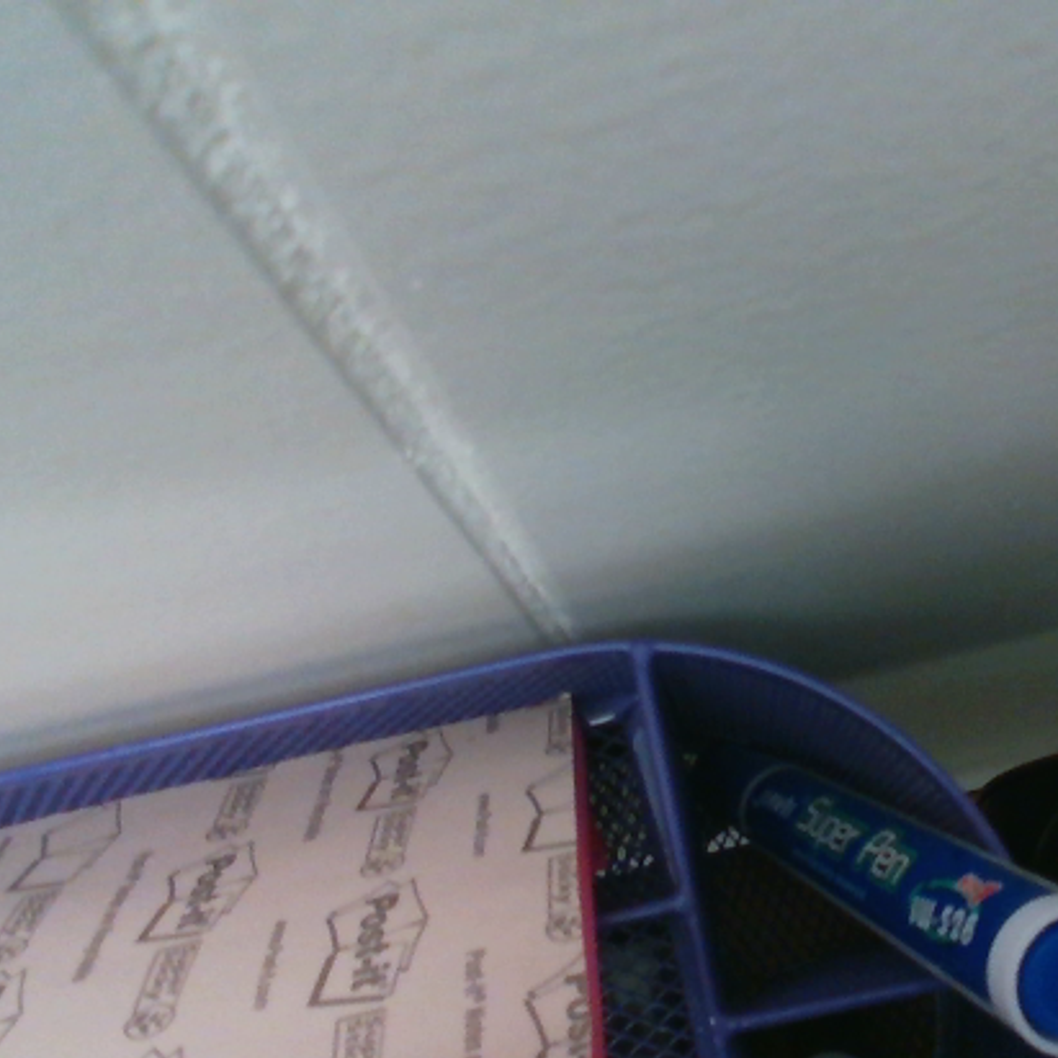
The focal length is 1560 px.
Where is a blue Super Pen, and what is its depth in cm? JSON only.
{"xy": [940, 907], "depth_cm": 19.8}
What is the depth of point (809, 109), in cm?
10.2
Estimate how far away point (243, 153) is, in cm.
9.2
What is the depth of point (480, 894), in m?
0.20
